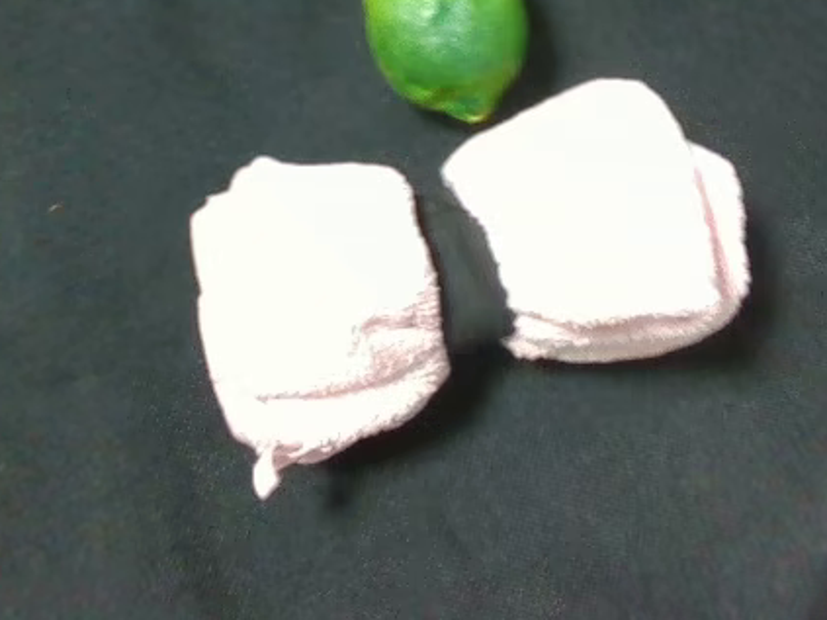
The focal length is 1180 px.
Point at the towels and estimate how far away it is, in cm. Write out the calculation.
Position in the image: (593, 220)
Endpoints: (496, 268), (737, 176)
Span in the image = √((737 − 496)² + (268 − 176)²) = 258 px
Real span ≈ 8.9 cm
Depth = focal length × real span ÷ span in the image = 1180 × 8.9 ÷ 258 = 40.7 cm
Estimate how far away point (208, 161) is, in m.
0.464
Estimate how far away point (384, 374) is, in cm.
37.5
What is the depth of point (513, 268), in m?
0.379
